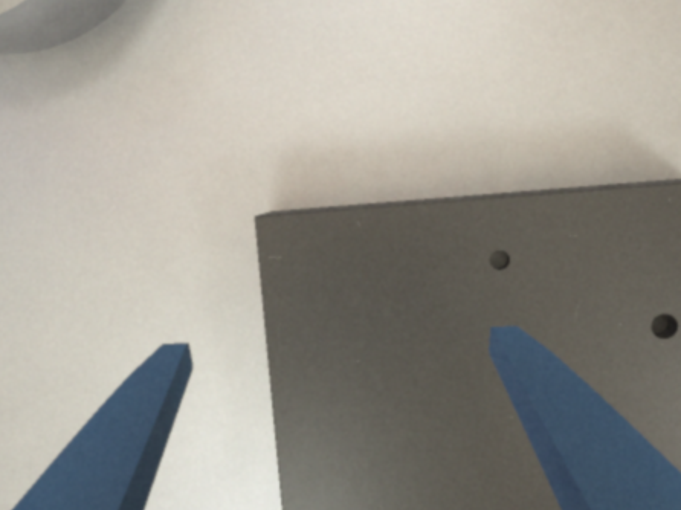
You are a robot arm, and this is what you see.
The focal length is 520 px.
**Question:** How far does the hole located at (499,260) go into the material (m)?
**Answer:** 0.003 m

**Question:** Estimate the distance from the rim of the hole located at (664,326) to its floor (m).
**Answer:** 0.005 m

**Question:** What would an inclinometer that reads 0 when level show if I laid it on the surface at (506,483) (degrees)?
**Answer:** 0°

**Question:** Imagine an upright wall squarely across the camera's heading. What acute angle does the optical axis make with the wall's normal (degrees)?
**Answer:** 81°

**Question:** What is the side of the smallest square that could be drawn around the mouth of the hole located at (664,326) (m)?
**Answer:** 0.007 m

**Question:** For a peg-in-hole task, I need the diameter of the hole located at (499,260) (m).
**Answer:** 0.006 m

